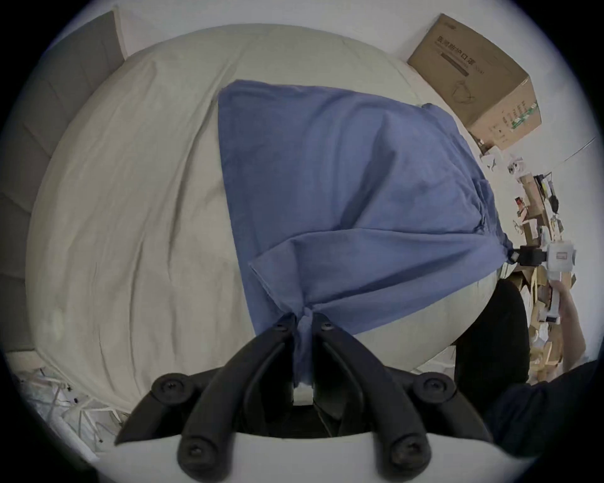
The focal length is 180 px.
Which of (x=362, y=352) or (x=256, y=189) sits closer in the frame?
(x=362, y=352)

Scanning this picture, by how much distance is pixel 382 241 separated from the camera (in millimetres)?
172

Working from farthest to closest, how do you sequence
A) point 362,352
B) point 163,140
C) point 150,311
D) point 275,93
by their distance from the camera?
point 275,93 > point 163,140 > point 150,311 > point 362,352

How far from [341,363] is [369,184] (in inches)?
7.38

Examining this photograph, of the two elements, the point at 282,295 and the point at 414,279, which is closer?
the point at 282,295

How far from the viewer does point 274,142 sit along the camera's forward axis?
0.182 meters

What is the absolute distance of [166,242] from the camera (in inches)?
5.32

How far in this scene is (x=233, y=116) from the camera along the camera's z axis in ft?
0.588

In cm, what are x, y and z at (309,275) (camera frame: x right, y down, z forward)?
(0.6, 2.8, 15.3)

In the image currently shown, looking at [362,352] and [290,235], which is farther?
[290,235]

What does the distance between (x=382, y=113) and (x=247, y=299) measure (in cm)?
34.0

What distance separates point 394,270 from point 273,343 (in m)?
0.146

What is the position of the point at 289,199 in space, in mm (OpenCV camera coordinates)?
(-12, -41, 170)

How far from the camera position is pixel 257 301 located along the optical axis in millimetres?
142

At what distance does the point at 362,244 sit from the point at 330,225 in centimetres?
3.6

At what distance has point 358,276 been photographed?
0.528 ft

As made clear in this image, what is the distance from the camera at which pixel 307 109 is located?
20.3 cm

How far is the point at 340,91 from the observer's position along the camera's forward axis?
0.754 ft

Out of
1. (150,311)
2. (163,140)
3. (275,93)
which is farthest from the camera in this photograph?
(275,93)

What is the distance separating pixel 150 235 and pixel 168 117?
0.580ft

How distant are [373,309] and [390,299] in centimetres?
2.3

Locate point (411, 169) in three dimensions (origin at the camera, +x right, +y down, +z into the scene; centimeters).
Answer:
(15.7, -10.5, 21.3)

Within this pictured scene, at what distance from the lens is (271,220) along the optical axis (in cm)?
16.2
